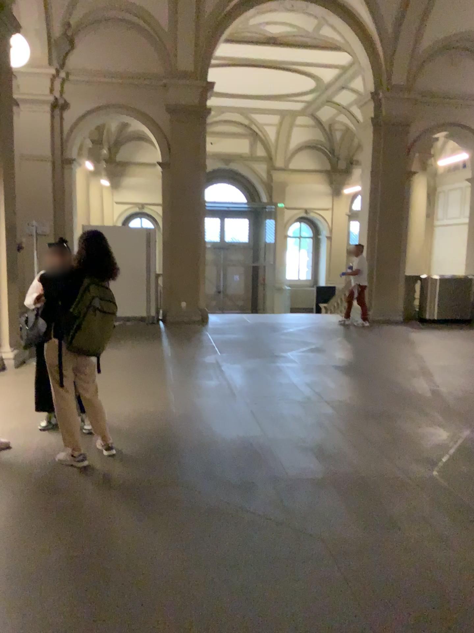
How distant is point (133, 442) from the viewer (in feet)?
13.4

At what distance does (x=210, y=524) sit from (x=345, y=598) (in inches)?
34.2

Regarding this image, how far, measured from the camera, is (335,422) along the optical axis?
4.66 meters

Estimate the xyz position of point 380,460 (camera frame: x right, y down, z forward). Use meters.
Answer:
(1.04, 1.07, 3.85)

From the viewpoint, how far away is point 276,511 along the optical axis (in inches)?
121

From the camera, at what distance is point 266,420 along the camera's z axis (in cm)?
468

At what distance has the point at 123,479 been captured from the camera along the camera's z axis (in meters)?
3.43

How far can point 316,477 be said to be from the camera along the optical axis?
11.6 feet

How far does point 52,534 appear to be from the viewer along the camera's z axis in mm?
2773

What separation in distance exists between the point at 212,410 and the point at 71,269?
2.10 m

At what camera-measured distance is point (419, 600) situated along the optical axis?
230cm

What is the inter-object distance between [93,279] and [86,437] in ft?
4.43

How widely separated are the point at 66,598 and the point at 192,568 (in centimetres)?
57

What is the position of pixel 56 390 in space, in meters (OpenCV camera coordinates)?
(-1.22, 0.51, 3.54)

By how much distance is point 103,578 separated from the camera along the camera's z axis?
7.91ft

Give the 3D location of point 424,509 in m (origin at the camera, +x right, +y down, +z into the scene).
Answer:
(1.11, 1.16, 3.13)
